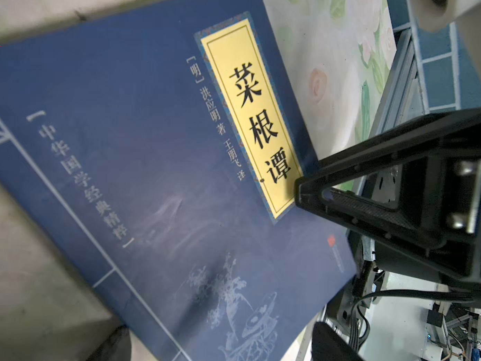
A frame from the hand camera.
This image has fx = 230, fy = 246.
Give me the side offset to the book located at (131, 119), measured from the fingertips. About 3.2 centimetres left, I think.
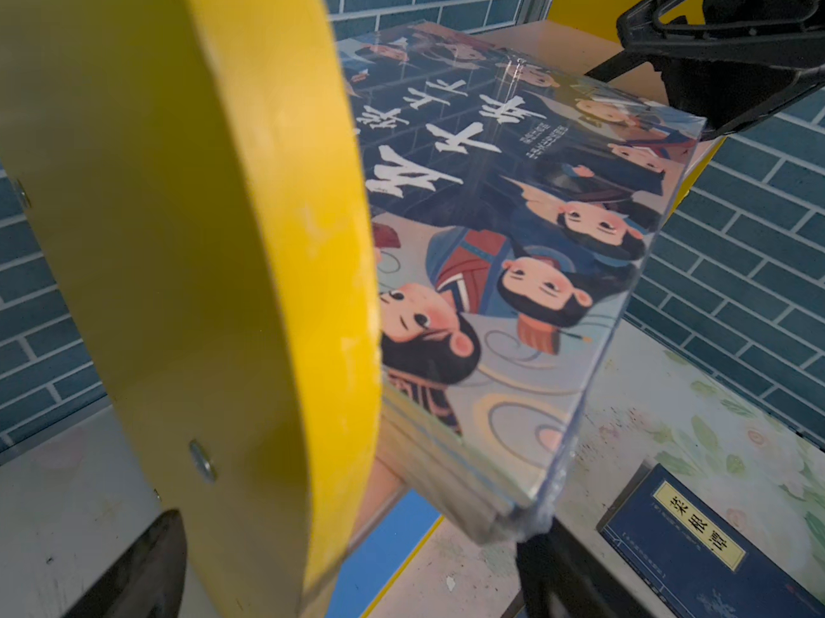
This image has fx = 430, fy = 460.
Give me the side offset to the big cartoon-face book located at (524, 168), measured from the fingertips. About 6.7 centimetres right, I think.
